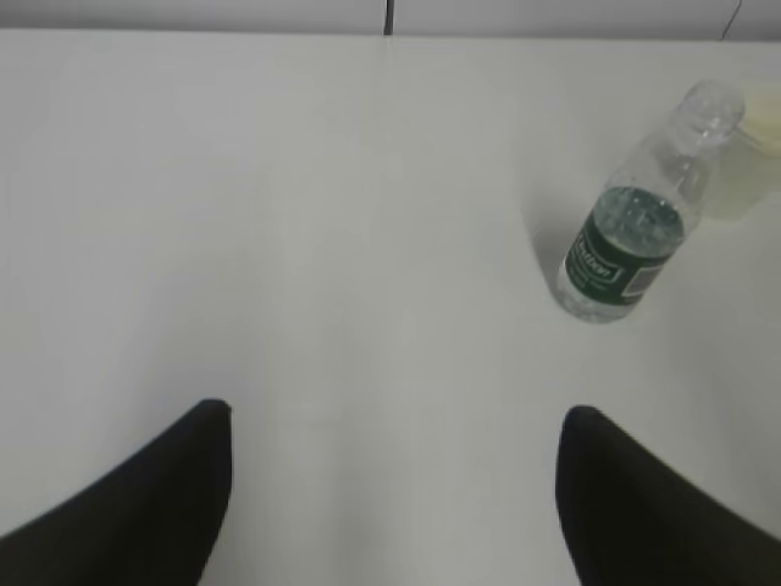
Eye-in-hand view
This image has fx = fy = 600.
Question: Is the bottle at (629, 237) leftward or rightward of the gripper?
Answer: right

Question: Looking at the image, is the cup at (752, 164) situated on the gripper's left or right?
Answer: right

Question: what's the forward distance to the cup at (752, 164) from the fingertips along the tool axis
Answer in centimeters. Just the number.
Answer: 35.2

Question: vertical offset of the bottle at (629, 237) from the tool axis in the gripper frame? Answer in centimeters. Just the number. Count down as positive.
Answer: 3.6

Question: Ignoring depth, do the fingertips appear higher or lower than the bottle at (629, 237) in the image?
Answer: lower

